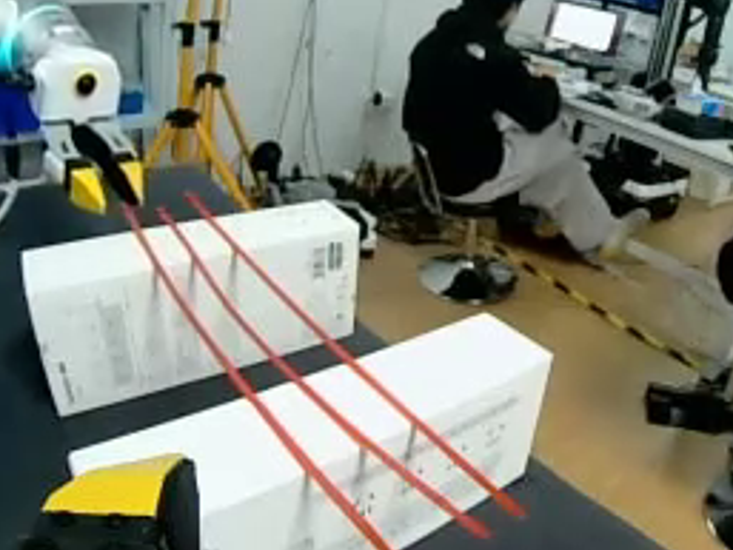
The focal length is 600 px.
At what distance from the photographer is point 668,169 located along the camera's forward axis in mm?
3149

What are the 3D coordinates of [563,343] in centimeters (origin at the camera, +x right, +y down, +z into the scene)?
(66.0, 24.1, 196.5)

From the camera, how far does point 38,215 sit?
70.8 centimetres

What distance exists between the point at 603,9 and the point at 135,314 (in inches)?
93.50

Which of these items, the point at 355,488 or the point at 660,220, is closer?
the point at 355,488

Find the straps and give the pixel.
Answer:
(280,366)

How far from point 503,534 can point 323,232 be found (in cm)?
26.9

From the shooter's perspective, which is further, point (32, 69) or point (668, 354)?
point (668, 354)

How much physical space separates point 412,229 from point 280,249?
2180 mm

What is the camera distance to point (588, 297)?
2.237 m

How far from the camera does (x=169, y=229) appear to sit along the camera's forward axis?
0.471 metres

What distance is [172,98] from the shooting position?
2.193 metres

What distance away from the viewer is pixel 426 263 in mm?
2379

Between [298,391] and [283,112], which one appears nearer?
[298,391]

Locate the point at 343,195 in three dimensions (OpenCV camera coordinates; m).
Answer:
(-0.111, -0.369, 2.816)

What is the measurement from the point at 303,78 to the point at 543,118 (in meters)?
1.421

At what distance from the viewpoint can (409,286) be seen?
2.272 m

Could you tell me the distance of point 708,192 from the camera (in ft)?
11.081
